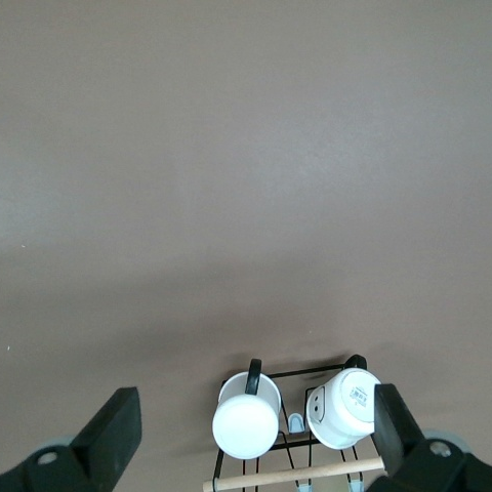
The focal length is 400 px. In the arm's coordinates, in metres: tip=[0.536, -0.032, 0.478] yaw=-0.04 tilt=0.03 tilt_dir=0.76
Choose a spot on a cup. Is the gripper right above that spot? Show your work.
Cup: at (246, 417)
Spot straight below the gripper: (269, 256)
Error right in the picture: about -0.033 m
Error up in the picture: about -0.197 m
Picture right, in the arm's axes = (cos(yaw), sin(yaw)) = (cos(-0.04), sin(-0.04)) = (0.999, -0.040)
Picture up, in the arm's axes = (-sin(yaw), cos(yaw)) = (0.040, 0.999)
Move = error right * picture right + error up * picture up = -0.033 * (0.999, -0.040) + (-0.197) * (0.040, 0.999) = (-0.041, -0.195) m
New position = tip + move = (0.536, -0.032) + (-0.041, -0.195) = (0.495, -0.227) m
Distance to move = sqrt((-0.041)^2 + (-0.195)^2) = 0.199 m
Lined up (within 0.02 m)? 0.199 >= 0.02, so no
